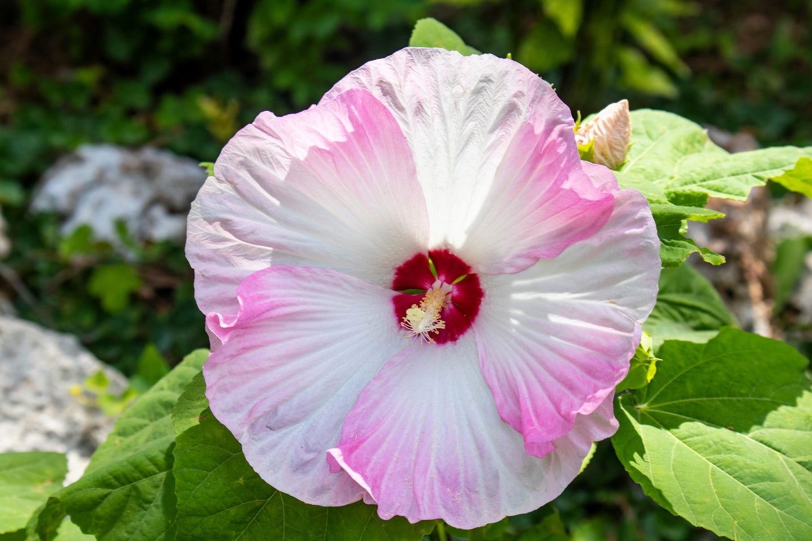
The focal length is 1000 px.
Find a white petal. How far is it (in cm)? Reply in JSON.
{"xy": [452, 442], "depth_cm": 39.7}
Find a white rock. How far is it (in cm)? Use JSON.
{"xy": [122, 191], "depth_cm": 123.6}
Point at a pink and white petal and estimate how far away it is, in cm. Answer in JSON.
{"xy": [463, 128], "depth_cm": 40.9}
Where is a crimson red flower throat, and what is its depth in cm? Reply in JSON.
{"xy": [436, 296], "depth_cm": 43.7}
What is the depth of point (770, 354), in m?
0.478
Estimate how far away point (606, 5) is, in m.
1.305
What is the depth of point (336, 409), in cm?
40.6
